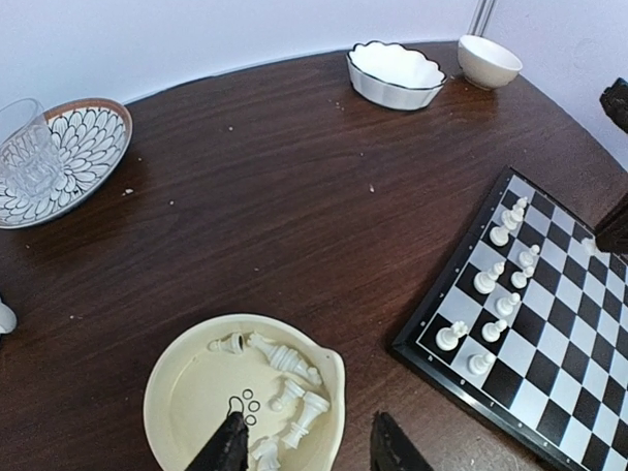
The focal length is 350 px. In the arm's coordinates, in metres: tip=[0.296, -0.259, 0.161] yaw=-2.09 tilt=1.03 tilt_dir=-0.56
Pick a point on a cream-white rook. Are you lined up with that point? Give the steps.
Cream-white rook: pixel (316, 404)
Spot straight below the gripper: (296, 445)
Gap right in the image ≈ 0.012 m
Gap up in the image ≈ 0.027 m
Image right, in the arm's axes = (cos(yaw), sin(yaw)) = (cos(-2.09), sin(-2.09)) = (-0.496, -0.868)
Image up, in the arm's axes = (-sin(yaw), cos(yaw)) = (0.868, -0.496)
Move = gap right * image right + gap up * image up = 0.012 * (-0.496, -0.868) + 0.027 * (0.868, -0.496) = (0.017, -0.024) m
Target = tip + move = (0.296, -0.259) + (0.017, -0.024) = (0.313, -0.283) m
Length of the move = sqrt(0.017^2 + (-0.024)^2) = 0.029 m
Lined up (within 0.02 m)? 0.029 >= 0.02, so no
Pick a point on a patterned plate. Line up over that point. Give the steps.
Patterned plate: pixel (92, 129)
Spot straight below the gripper: (296, 445)
Gap right in the image ≈ -0.265 m
Gap up in the image ≈ 0.317 m
Image right, in the arm's axes = (cos(yaw), sin(yaw)) = (cos(-2.09), sin(-2.09)) = (-0.496, -0.868)
Image up, in the arm's axes = (-sin(yaw), cos(yaw)) = (0.868, -0.496)
Move = gap right * image right + gap up * image up = -0.265 * (-0.496, -0.868) + 0.317 * (0.868, -0.496) = (0.407, 0.073) m
Target = tip + move = (0.296, -0.259) + (0.407, 0.073) = (0.703, -0.186) m
Length of the move = sqrt(0.407^2 + 0.073^2) = 0.413 m
Lined up before moving (within 0.02 m)? 0.413 >= 0.02, so no
